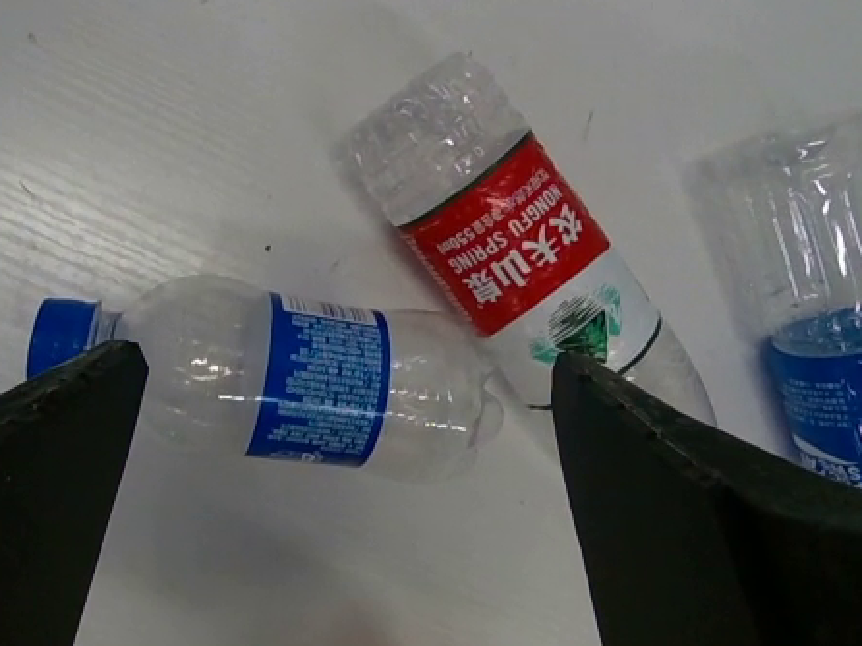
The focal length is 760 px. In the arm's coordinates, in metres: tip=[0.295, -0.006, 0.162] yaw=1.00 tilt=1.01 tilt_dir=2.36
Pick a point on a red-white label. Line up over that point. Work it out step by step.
Red-white label: at (517, 234)
Going straight down, the gripper lands at: (261, 358)
Gap right in the picture ≈ 0.085 m
Gap up in the picture ≈ 0.043 m
Picture right, in the arm's axes = (cos(yaw), sin(yaw)) = (cos(1.00), sin(1.00)) = (0.540, 0.841)
Picture up, in the arm's axes = (-sin(yaw), cos(yaw)) = (-0.841, 0.540)
Move = gap right × picture right + gap up × picture up = 0.085 × (0.540, 0.841) + 0.043 × (-0.841, 0.540) = (0.010, 0.095) m
Goal = tip + move = (0.295, -0.006) + (0.010, 0.095) = (0.305, 0.089) m
Length of the move = √(0.010² + 0.095²) = 0.096 m
Lined up before the move (within 0.02 m)? 0.096 ≥ 0.02, so no
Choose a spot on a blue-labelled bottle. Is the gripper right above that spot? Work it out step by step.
Blue-labelled bottle: at (804, 219)
Going straight down, the gripper lands at: (261, 358)
Gap right in the picture ≈ 0.241 m
Gap up in the picture ≈ 0.062 m
Picture right, in the arm's axes = (cos(yaw), sin(yaw)) = (cos(1.00), sin(1.00)) = (0.540, 0.841)
Picture up, in the arm's axes = (-sin(yaw), cos(yaw)) = (-0.841, 0.540)
Move = gap right × picture right + gap up × picture up = 0.241 × (0.540, 0.841) + 0.062 × (-0.841, 0.540) = (0.078, 0.236) m
Goal = tip + move = (0.295, -0.006) + (0.078, 0.236) = (0.373, 0.230) m
Length of the move = √(0.078² + 0.236²) = 0.249 m
Lined up (within 0.02 m)? 0.249 ≥ 0.02, so no
